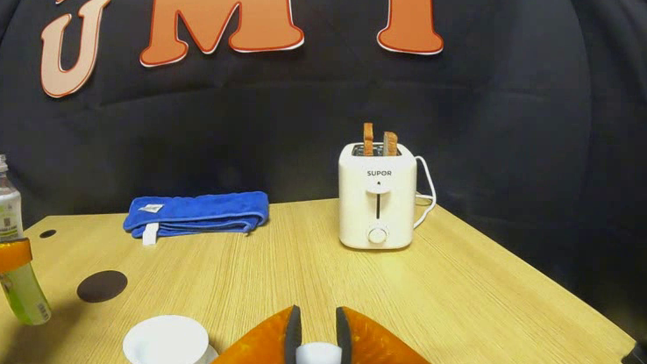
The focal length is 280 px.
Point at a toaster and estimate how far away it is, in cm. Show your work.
Pixel: (376, 176)
Edge pixels: (339, 195), (415, 195)
Size in the image = 415 - 339 = 76 px
Physical size ~ 12.4 cm
Distance from the camera = focal length * physical size / size in the image = 280 * 12.4 / 76 = 45.7 cm
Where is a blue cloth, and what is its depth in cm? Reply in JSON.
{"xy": [236, 211], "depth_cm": 59.7}
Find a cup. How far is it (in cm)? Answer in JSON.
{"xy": [166, 347], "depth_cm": 17.8}
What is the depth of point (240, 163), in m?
0.666
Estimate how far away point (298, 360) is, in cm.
9.0
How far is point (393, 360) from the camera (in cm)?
8.1
